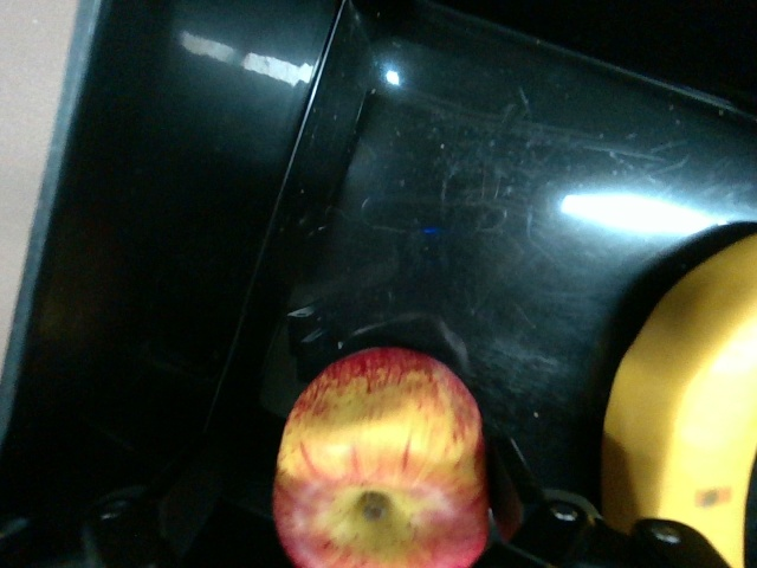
The range from the camera to the banana near [686, 404] is 5.3 inches.
In image space, the end effector points at the banana near [686, 404] after moving up.
To reach the banana near [686, 404], the hand has to go right.
